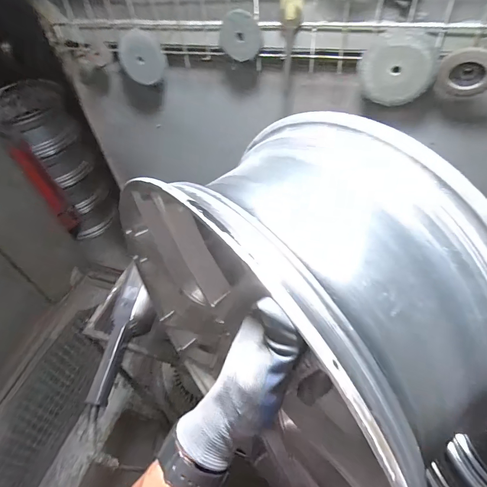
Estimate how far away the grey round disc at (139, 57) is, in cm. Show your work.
Edge pixels: (141, 29), (141, 85)
Physical size ≈ 12.0 cm
Apparent size = 85 − 29 = 56 px
Focal length ≈ 340 px
Distance from the camera = focal length × physical size / apparent size = 340 × 12.0 / 56 = 72.9 cm
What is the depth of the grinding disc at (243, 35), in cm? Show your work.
Edge pixels: (240, 9), (240, 62)
Physical size ≈ 10.3 cm
Apparent size = 62 − 9 = 53 px
Distance from the camera = focal length × physical size / apparent size = 340 × 10.3 / 53 = 66.1 cm
